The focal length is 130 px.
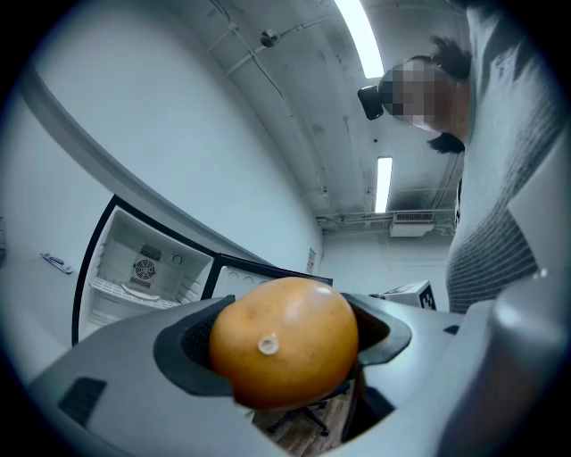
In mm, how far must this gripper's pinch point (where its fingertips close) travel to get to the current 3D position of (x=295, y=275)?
315

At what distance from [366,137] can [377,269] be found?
2623 mm

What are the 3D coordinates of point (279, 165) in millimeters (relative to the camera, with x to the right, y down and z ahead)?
(-92, -1009, 1998)

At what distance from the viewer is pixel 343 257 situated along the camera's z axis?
123.05 inches

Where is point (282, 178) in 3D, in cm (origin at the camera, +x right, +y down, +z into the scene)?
(-5.0, -81.6, 204.7)

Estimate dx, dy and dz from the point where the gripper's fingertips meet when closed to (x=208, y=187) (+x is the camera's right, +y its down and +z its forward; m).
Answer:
(-0.684, -0.420, 0.950)

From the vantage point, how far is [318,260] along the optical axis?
125.66 inches

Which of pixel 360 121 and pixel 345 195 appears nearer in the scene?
pixel 360 121

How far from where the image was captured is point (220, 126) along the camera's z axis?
3.639ft

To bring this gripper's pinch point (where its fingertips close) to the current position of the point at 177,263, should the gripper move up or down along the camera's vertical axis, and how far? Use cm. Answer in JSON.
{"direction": "down", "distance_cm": 10.5}

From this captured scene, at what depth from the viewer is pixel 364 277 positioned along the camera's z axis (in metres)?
2.68

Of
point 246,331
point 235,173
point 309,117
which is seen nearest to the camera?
point 246,331

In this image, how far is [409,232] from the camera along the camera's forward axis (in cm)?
234.3

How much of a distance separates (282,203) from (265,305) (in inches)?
78.42

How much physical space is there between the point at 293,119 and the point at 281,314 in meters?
1.99

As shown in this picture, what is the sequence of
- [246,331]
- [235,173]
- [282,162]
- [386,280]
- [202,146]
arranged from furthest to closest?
[386,280]
[282,162]
[235,173]
[202,146]
[246,331]

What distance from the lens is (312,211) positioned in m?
3.06

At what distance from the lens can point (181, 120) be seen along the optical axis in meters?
0.78

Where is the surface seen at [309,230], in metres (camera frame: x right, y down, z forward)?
(0.498, 0.024, 2.811)

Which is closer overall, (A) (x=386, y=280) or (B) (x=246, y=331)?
(B) (x=246, y=331)

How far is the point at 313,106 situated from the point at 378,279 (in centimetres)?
341.2

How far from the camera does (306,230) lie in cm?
269.3

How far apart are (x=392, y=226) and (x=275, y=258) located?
2609 millimetres

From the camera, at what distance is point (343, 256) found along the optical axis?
3.13 metres

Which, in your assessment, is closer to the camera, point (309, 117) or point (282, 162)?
point (309, 117)

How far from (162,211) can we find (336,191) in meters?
2.75

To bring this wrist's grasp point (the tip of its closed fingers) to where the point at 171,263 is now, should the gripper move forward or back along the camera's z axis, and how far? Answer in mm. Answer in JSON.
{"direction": "forward", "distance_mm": 386}
